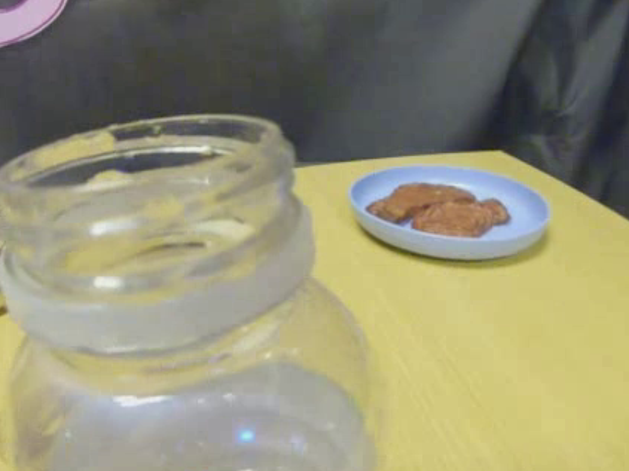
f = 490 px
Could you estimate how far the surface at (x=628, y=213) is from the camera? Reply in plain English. Around 81.7 centimeters.
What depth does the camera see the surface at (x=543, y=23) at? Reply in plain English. Looks like 70.8 centimeters.
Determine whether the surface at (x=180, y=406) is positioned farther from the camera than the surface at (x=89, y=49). no
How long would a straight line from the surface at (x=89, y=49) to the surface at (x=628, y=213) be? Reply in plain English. It comes to 101.7 centimeters.
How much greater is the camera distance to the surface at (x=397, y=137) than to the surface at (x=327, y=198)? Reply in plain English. I'd say 24.9 centimeters.
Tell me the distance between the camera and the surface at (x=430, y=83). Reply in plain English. The surface at (x=430, y=83) sits about 76.2 centimeters away.
